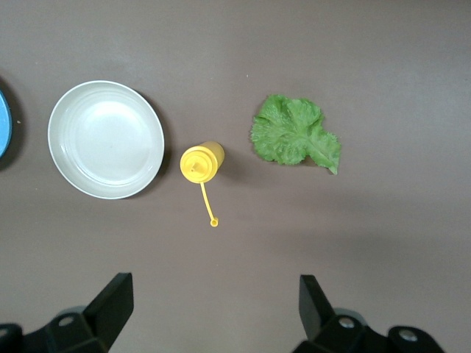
In image pixels, stepping by dx = x of the green lettuce leaf located at (287, 134) minus x of the yellow squeeze bottle located at (202, 161) moves you which way, left or right? right
As seen from the camera, a string stretched from the green lettuce leaf located at (287, 134) to the gripper would run in which direction, left or right? left
